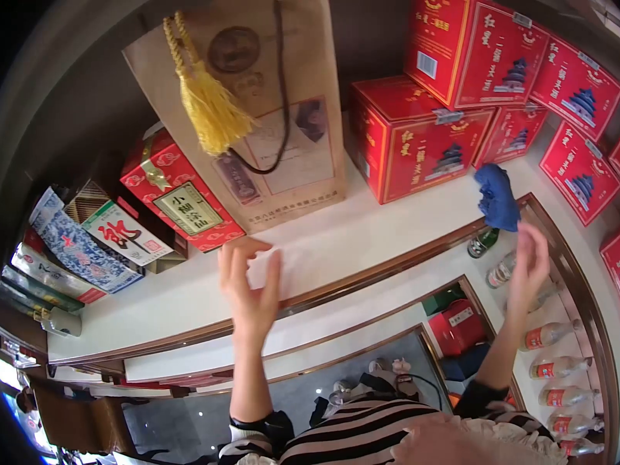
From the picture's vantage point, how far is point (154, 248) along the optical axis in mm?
297

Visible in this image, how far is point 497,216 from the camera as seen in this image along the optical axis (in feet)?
0.902

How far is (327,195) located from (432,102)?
0.625 feet

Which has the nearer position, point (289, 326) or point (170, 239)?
point (170, 239)

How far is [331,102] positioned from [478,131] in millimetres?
225

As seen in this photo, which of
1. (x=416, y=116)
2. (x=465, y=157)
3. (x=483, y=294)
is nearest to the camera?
(x=416, y=116)

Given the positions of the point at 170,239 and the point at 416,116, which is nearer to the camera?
the point at 416,116

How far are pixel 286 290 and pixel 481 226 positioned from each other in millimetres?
304

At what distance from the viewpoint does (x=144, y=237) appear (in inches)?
10.76

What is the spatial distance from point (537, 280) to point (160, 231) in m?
0.524

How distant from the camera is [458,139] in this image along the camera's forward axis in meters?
0.261

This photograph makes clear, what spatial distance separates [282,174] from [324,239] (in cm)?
11.0

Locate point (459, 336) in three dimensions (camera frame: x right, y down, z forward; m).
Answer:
(0.624, 0.444, 0.791)

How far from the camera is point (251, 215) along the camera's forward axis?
1.058 feet

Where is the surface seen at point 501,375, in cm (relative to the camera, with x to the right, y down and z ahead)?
(28.2, 21.8, 21.9)

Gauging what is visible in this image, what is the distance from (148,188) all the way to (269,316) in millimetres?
194

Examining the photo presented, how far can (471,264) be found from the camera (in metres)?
0.636

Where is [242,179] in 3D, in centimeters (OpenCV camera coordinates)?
(-7.7, -6.0, 25.8)

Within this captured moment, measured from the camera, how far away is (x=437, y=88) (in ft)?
0.699

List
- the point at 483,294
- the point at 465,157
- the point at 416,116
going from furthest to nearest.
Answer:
the point at 483,294 → the point at 465,157 → the point at 416,116

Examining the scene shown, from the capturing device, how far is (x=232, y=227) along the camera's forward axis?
1.080 ft

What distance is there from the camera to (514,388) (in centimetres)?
38.7
